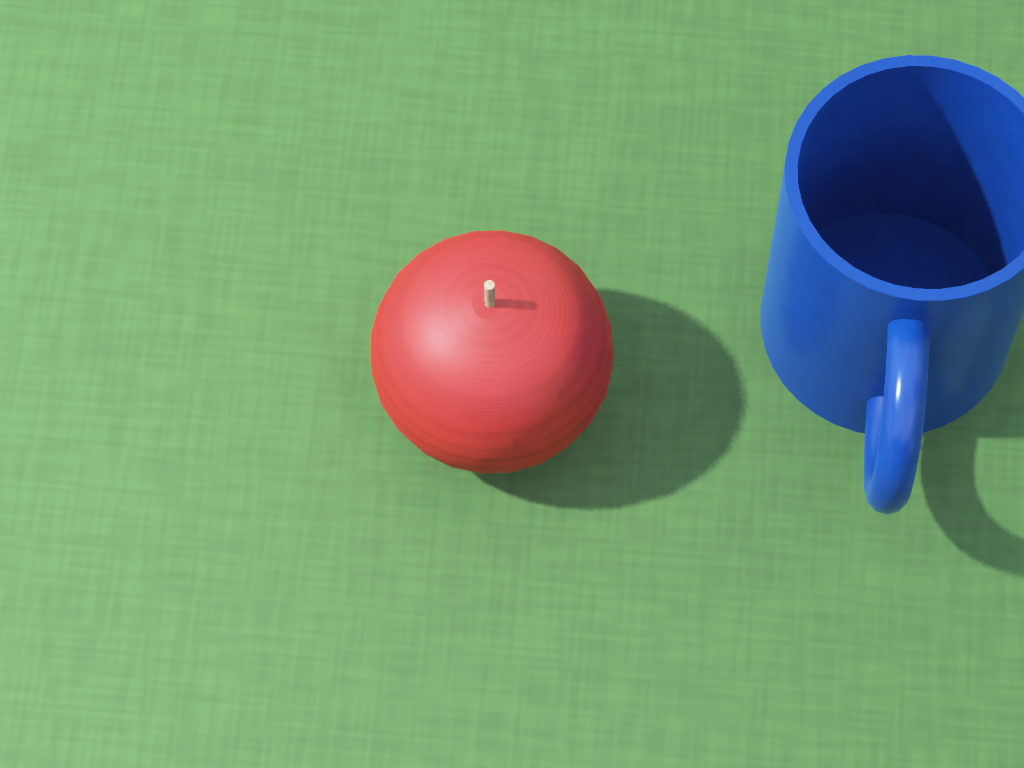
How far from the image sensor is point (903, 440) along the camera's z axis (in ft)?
2.14

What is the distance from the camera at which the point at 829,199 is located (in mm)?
728

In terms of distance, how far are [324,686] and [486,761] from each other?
0.146ft

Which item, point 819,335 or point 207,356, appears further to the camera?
point 207,356

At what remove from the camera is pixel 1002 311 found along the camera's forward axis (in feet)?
2.20

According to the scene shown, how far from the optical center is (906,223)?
74.3 cm

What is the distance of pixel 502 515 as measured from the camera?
71.5cm

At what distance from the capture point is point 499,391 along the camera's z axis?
67.5 cm

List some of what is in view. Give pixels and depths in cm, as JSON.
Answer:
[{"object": "mug", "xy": [907, 218], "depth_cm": 74.4}]

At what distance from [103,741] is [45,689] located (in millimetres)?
20

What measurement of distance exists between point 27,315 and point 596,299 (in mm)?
154

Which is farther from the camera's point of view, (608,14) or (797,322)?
(608,14)

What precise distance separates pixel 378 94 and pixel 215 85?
0.146 feet

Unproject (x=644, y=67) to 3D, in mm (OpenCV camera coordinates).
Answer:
(36, -86, 768)

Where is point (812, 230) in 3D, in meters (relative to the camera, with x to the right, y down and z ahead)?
(0.070, -0.036, 0.657)

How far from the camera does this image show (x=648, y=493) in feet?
2.35

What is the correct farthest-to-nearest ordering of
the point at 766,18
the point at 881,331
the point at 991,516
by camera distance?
the point at 766,18
the point at 991,516
the point at 881,331

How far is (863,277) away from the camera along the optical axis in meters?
0.65
